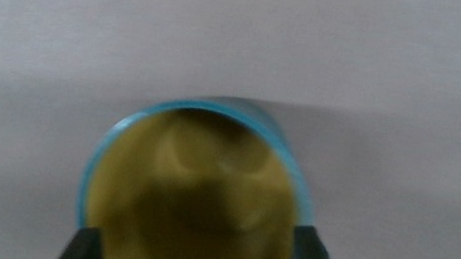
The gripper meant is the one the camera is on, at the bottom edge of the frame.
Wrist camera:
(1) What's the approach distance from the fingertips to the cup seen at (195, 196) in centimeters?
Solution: I'd say 8.3 cm.
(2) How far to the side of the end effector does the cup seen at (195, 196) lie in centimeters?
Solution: Something like 0.5 cm left.
